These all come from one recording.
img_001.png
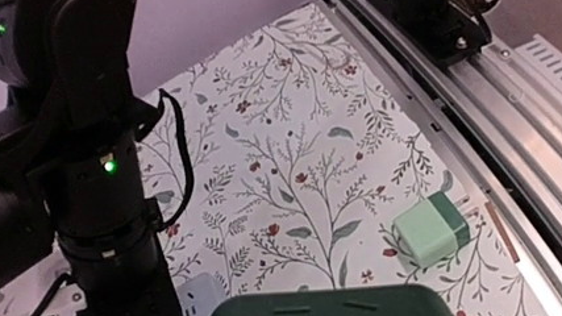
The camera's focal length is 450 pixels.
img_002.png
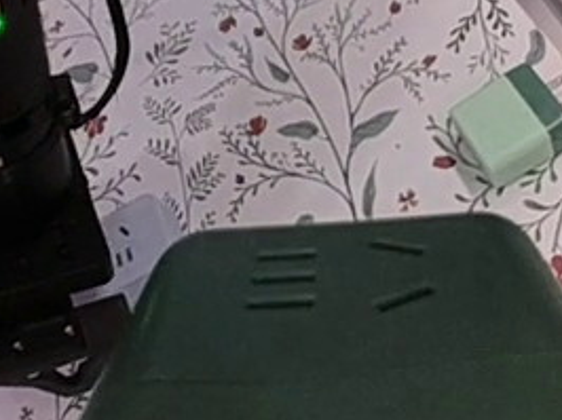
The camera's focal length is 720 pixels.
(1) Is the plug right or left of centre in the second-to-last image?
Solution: Right.
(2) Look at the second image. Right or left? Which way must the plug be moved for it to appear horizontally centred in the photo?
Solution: Left.
